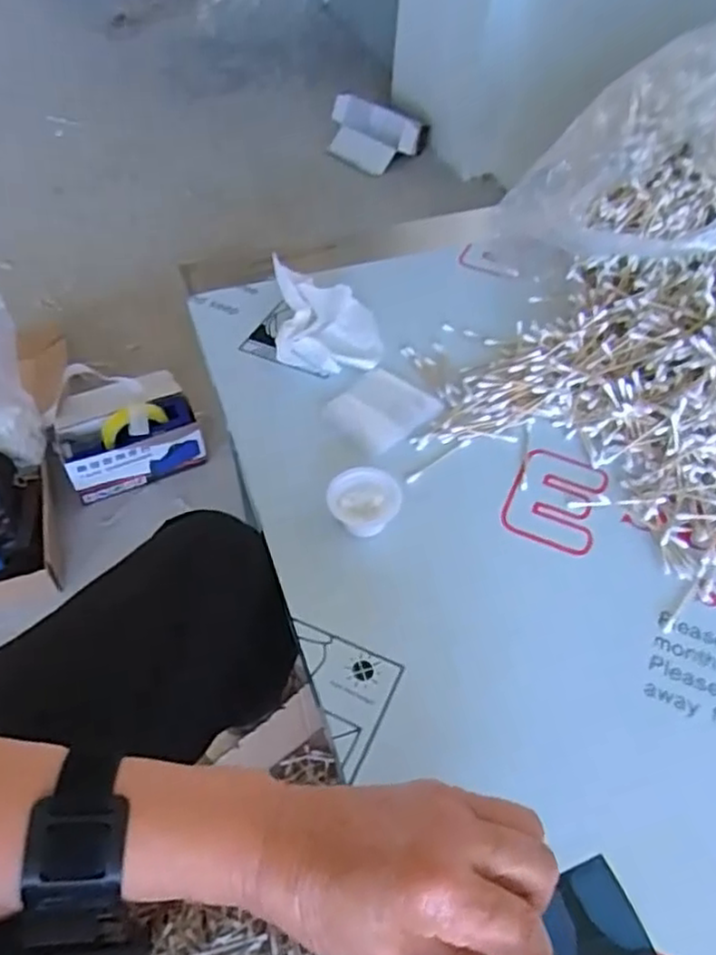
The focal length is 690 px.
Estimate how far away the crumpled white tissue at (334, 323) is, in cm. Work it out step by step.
Edge pixels: (272, 255), (374, 368)
Real size ~ 14.5 cm
Apparent size = sqrt((374 - 272)**2 + (368 - 255)**2) = 152 px
Depth = focal length * real size / apparent size = 690 * 14.5 / 152 = 65.8 cm
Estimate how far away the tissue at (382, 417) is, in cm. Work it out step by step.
Edge pixels: (324, 412), (441, 405)
Real size ~ 10.0 cm
Apparent size = sqrt((441 - 324)**2 + (412 - 405)**2) = 117 px
Depth = focal length * real size / apparent size = 690 * 10.0 / 117 = 59.0 cm
